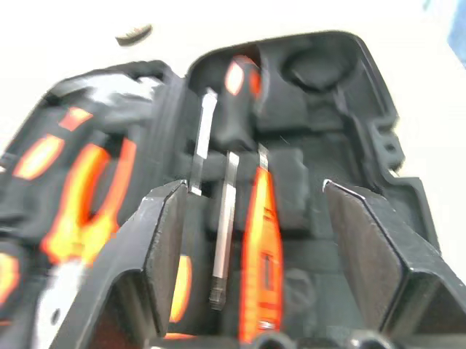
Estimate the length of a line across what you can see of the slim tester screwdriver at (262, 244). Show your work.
Actual span ≈ 2.0 cm
Opposite edges: (242, 244), (281, 244)
Span in pixels = 281 - 242 = 39 px
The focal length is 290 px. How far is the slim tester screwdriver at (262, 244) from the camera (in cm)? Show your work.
Distance from the camera = focal length · actual span / span in pixels = 290 · 2.0 / 39 = 14.9 cm
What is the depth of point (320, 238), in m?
0.16
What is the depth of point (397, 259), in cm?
6.6
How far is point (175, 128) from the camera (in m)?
0.20
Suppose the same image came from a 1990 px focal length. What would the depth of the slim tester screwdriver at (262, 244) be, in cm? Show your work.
Distance from the camera = focal length · actual span / span in pixels = 1990 · 2.0 / 39 = 102.1 cm
